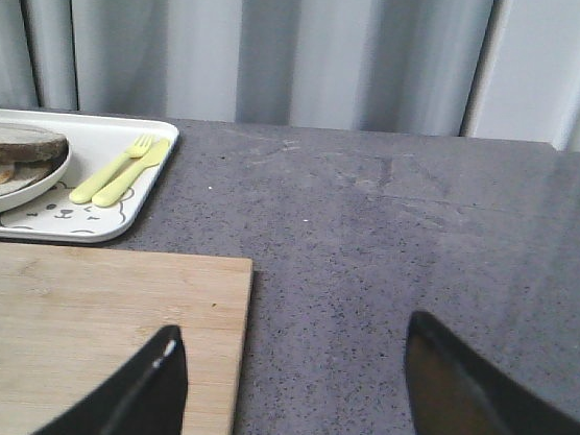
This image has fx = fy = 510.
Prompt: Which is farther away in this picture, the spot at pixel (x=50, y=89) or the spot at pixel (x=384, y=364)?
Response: The spot at pixel (x=50, y=89).

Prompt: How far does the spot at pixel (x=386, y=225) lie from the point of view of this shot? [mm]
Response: 524 millimetres.

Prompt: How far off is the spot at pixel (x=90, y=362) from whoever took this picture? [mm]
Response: 332 millimetres.

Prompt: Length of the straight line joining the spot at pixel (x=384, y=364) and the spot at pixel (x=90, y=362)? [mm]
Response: 199 millimetres.

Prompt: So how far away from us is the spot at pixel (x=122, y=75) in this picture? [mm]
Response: 739 millimetres.

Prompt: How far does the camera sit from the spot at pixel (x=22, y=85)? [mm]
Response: 715 millimetres.

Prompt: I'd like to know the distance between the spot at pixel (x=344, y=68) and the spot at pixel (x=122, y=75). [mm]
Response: 316 millimetres.

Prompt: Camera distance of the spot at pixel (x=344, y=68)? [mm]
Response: 712 millimetres.

